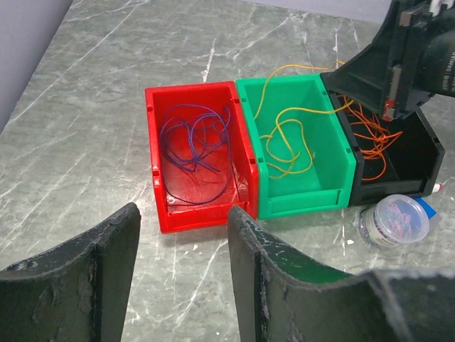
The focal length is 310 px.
For the fingers to line up with the black bin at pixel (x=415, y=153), the hand should shift 30.3 cm right.
Depth-wise, along the approach, the black bin lies in front of the fingers by 20.4 cm.
